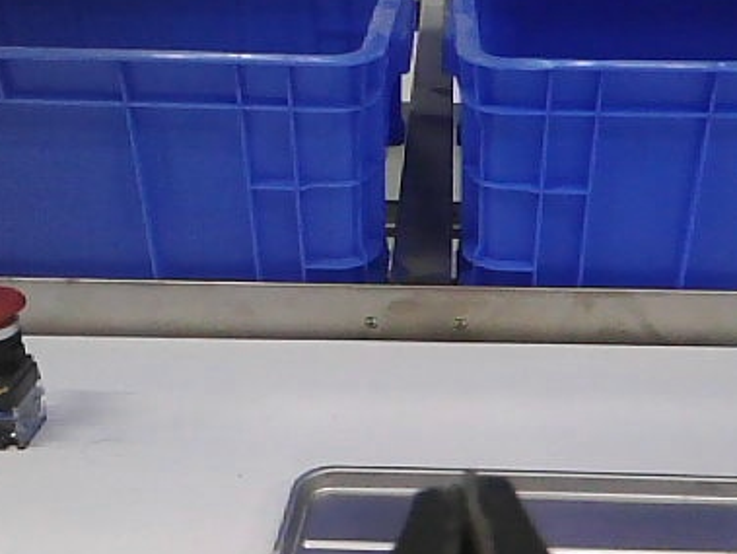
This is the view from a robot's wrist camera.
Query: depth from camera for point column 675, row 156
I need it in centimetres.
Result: 52.5 centimetres
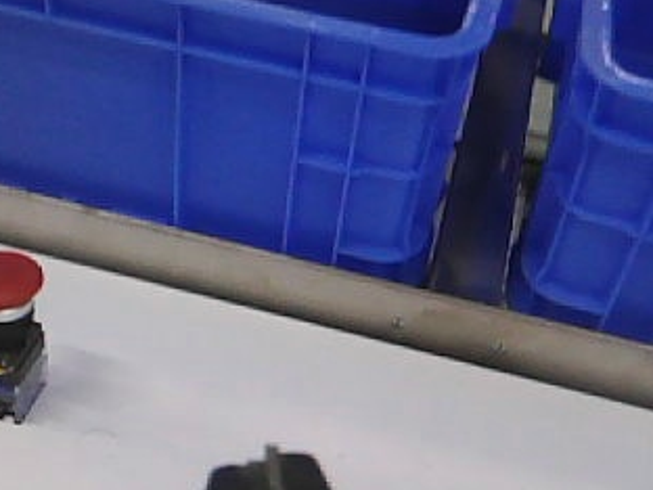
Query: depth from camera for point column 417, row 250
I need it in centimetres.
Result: 54.8 centimetres
